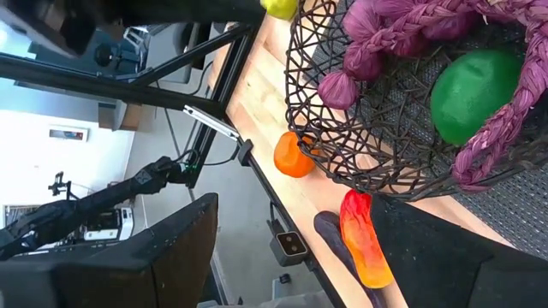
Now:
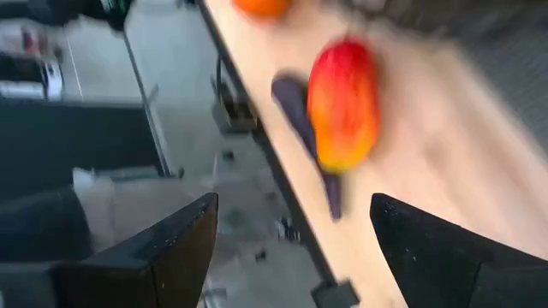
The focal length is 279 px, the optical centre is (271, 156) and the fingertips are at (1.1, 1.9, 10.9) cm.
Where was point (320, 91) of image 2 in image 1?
[349, 226]
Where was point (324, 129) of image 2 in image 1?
[358, 254]
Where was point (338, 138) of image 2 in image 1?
[370, 260]
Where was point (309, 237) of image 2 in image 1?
out of view
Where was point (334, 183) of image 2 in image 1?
[378, 299]
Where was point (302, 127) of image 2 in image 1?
[343, 253]
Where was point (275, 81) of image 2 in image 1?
[316, 219]
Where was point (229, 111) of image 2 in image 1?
[284, 245]
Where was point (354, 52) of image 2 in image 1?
[366, 198]
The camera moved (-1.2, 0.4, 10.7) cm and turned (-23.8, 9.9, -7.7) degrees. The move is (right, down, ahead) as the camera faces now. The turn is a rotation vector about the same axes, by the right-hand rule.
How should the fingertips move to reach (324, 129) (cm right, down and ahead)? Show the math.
Match in image 1: (358, 254)
Lens distortion: small
Without the rotation = (358, 254) rotated by (23.8, -9.9, 7.7) degrees = (298, 140)
Disparity in x = 298 - 324 = -26 px
Pixels from centre = 298 - 271 = 27 px
Depth = (focal length * move right - pixels from centre * move ahead) / disparity = (279 * (-1.2) - 27 * 10.7) / (-26) = (-334.8 - 288.9) / (-26) = -623.7 / (-26) = 24.0 cm
Right of the camera = (x - centre x) * depth / focal length = (324 - 271) * 24.0 / 279 = 4.6 cm
Down from the camera = (y - centre y) * depth / focal length = (129 - 156) * 24.0 / 279 = -2.3 cm
Offset = (right, down, depth) - fingertips = (4.6, -2.3, 24.0) - (1.1, 1.9, 10.9) = (3.5, -4.2, 13.1) cm
Would the fingertips close on that exact spot? no
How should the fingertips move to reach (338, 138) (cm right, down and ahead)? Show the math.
Match in image 1: (370, 260)
Lens distortion: small
Without the rotation = (370, 260) rotated by (23.8, -9.9, 7.7) degrees = (308, 146)
Disparity in x = 308 - 338 = -30 px
Pixels from centre = 308 - 271 = 37 px
Depth = (focal length * move right - pixels from centre * move ahead) / disparity = (279 * (-1.2) - 37 * 10.7) / (-30) = (-334.8 - 395.9) / (-30) = -730.7 / (-30) = 24.4 cm
Right of the camera = (x - centre x) * depth / focal length = (338 - 271) * 24.4 / 279 = 5.9 cm
Down from the camera = (y - centre y) * depth / focal length = (138 - 156) * 24.4 / 279 = -1.6 cm
Offset = (right, down, depth) - fingertips = (5.9, -1.6, 24.4) - (1.1, 1.9, 10.9) = (4.8, -3.5, 13.5) cm
Would the fingertips close on that exact spot? no
